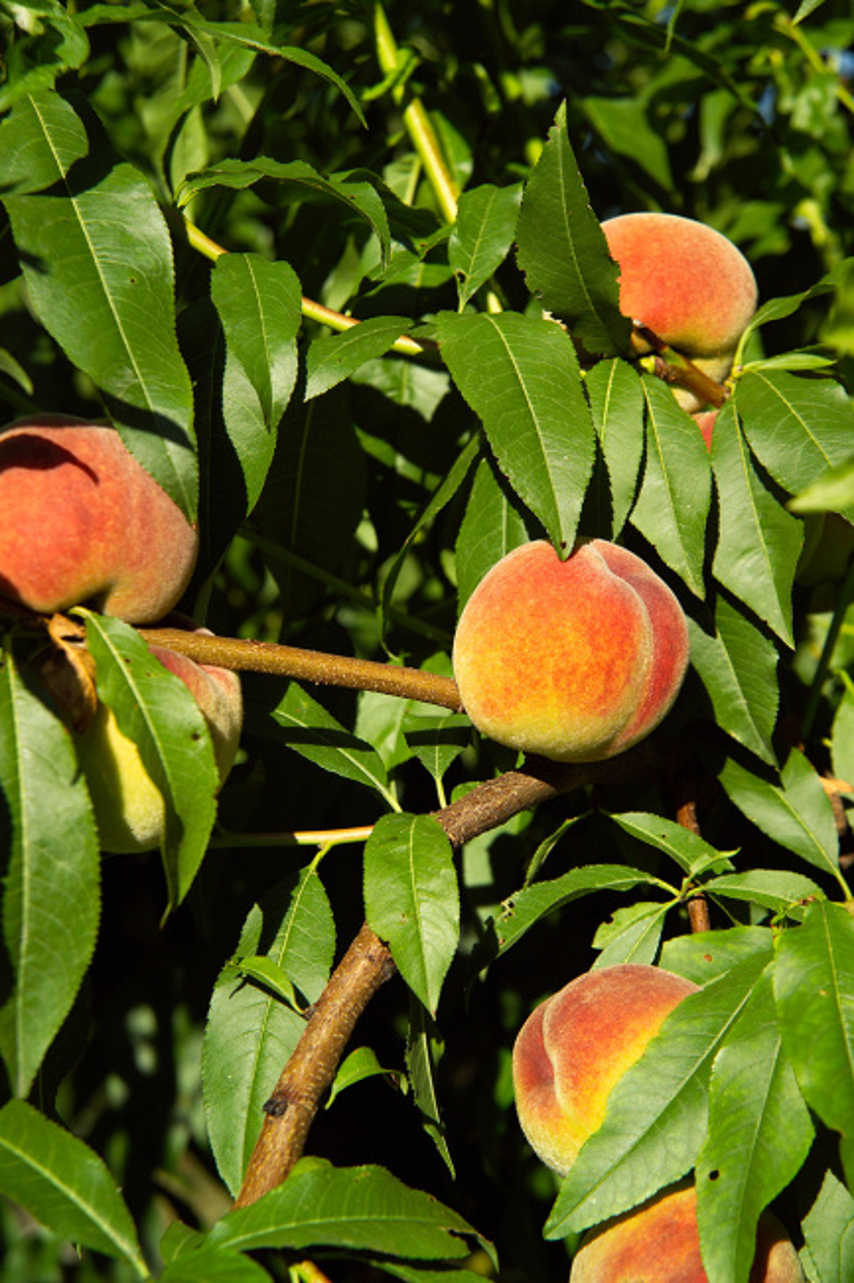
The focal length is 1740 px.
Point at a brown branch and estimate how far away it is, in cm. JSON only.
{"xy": [381, 968], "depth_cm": 51.4}
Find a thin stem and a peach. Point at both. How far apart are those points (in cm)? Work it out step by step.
Thin stem: pixel (308, 664), depth: about 52.9 cm
Peach: pixel (570, 652), depth: about 51.1 cm
Difference across the image: about 7.8 cm
Depth difference = 52.9 - 51.1 = 1.8 cm
Distance = sqrt(difference across the image^2 + depth difference^2) = sqrt(7.8^2 + 1.8^2) = 8.0 cm
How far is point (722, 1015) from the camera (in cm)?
49.1
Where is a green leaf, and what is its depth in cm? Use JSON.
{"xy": [261, 1017], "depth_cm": 53.9}
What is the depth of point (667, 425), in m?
0.556
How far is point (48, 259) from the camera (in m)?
0.492
